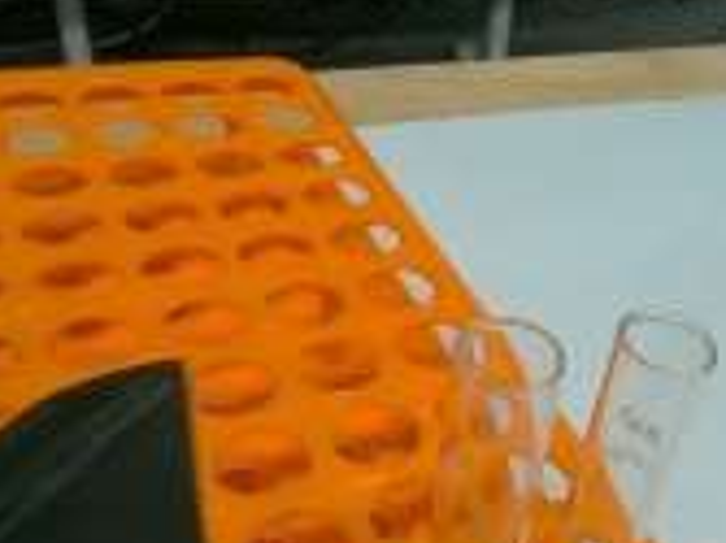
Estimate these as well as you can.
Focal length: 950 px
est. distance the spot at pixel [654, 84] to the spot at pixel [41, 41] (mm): 1650
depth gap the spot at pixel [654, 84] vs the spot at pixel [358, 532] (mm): 339
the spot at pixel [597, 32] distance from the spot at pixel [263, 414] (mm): 2149
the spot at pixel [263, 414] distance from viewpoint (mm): 194
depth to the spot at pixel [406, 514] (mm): 177
